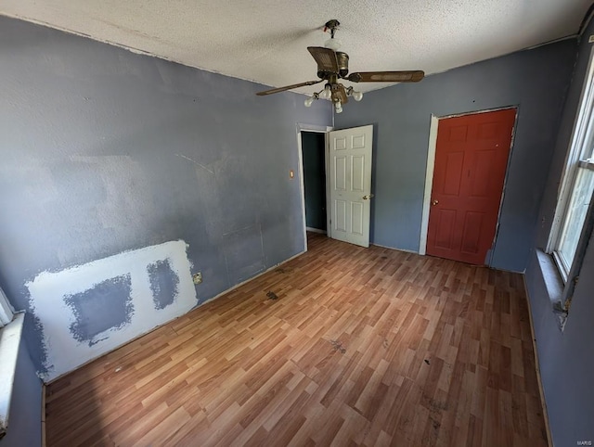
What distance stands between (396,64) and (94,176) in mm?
2952

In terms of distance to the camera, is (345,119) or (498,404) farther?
(345,119)

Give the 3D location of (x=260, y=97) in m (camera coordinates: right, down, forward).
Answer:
(-0.44, -1.51, 2.64)

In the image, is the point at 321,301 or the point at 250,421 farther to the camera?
the point at 321,301

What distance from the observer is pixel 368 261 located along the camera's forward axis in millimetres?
3162

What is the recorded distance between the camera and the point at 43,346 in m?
1.54

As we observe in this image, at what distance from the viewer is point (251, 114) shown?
2580 millimetres

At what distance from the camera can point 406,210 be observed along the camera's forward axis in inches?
128

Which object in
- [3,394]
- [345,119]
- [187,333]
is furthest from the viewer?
[345,119]

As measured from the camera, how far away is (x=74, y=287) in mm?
1622

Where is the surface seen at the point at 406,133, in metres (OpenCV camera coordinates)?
(1.51, -1.24, 3.02)

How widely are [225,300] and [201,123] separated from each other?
1.88 metres

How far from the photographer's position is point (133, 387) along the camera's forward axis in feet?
5.04

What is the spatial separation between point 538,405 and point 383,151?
2.92 metres

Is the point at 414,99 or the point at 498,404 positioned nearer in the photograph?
the point at 498,404

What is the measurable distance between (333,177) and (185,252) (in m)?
2.59

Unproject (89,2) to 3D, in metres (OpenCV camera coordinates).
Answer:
(-1.18, -1.25, 1.25)

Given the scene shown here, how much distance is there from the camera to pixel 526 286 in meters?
2.32

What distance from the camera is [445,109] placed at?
269 centimetres

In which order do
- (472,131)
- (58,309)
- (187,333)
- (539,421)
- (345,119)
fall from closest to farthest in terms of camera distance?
1. (539,421)
2. (58,309)
3. (187,333)
4. (472,131)
5. (345,119)

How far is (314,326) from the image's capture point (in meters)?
1.99

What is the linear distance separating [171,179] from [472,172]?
11.0ft

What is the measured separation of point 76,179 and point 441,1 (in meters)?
2.72
